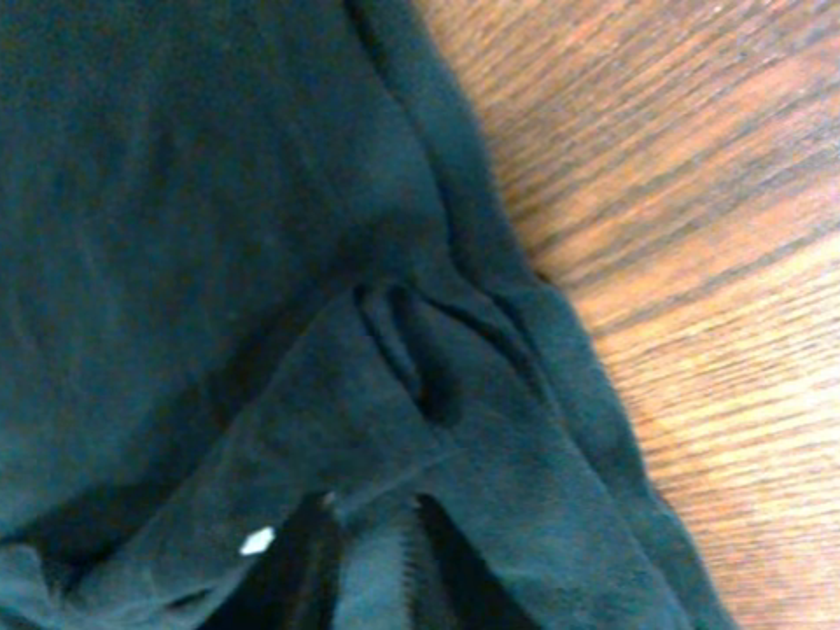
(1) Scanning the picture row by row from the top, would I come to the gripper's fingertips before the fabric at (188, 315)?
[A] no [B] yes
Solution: [A]
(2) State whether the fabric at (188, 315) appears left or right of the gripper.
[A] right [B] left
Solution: [B]
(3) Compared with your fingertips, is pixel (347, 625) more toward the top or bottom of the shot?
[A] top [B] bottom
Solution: [B]
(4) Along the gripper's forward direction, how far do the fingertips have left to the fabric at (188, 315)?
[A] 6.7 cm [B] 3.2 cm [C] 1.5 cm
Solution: [A]
